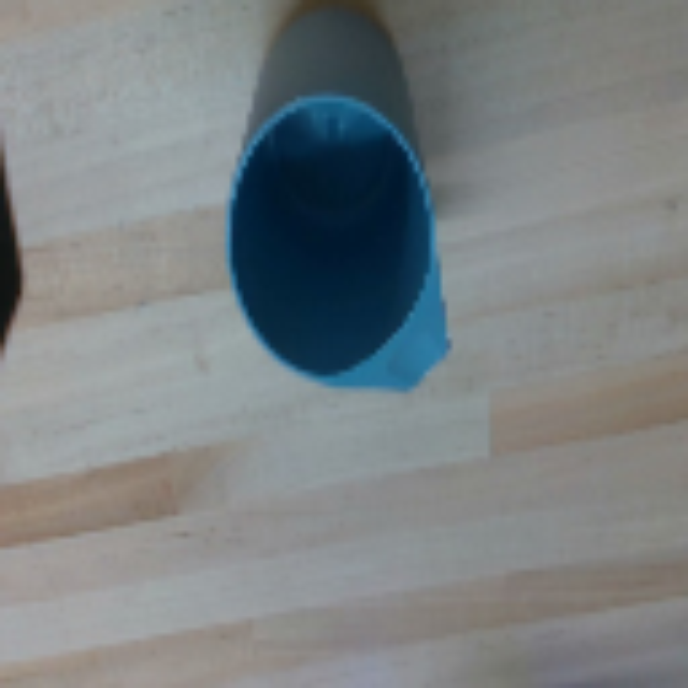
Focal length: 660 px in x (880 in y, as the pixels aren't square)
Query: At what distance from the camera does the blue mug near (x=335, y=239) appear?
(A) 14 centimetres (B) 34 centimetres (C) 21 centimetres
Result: (B) 34 centimetres
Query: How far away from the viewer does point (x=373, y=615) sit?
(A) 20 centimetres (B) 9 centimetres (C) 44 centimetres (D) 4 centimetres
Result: (C) 44 centimetres
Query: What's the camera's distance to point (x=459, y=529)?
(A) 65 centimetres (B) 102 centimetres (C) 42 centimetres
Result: (C) 42 centimetres
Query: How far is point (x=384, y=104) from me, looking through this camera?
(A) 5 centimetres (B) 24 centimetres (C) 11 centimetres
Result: (B) 24 centimetres
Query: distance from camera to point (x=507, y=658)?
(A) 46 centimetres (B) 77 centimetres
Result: (A) 46 centimetres
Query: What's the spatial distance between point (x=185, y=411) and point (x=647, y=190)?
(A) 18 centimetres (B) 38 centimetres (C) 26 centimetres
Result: (C) 26 centimetres
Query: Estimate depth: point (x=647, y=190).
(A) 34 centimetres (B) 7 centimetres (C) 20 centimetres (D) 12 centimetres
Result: (A) 34 centimetres
